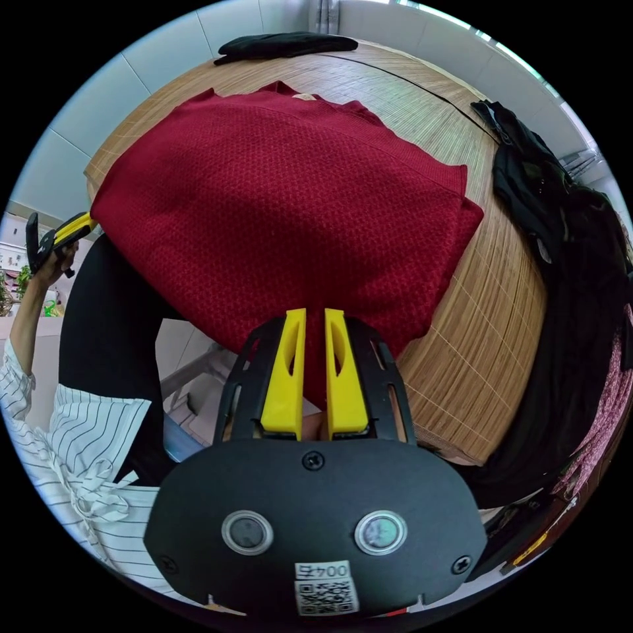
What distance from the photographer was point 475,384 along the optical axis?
22.8 centimetres

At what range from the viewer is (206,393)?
929mm

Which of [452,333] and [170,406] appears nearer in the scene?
[452,333]

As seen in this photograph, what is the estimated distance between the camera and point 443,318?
22.2 cm

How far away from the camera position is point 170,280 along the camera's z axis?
179 millimetres

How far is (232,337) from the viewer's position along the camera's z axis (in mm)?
183

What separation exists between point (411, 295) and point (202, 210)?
0.263 metres

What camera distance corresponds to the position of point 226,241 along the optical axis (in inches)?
7.08

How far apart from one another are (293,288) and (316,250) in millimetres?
46

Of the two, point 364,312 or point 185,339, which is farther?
point 185,339

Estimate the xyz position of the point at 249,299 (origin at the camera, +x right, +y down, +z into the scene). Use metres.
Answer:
(-0.070, -0.023, 0.184)

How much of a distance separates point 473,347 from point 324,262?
0.273 m

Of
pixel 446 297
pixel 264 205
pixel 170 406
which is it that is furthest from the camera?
pixel 170 406

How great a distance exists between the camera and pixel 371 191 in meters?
0.176

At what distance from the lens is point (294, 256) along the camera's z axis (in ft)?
0.589

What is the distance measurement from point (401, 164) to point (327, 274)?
0.631 feet

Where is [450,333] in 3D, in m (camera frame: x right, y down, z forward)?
(0.194, 0.019, 0.224)

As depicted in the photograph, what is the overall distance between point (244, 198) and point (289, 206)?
54 mm

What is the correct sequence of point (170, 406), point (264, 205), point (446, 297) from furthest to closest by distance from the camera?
point (170, 406), point (446, 297), point (264, 205)

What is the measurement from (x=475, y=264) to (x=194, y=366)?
92.7cm

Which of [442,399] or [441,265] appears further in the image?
[442,399]

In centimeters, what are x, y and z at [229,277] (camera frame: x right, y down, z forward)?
(-9.5, -4.6, 18.3)

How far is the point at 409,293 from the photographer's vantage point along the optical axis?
17.2 centimetres
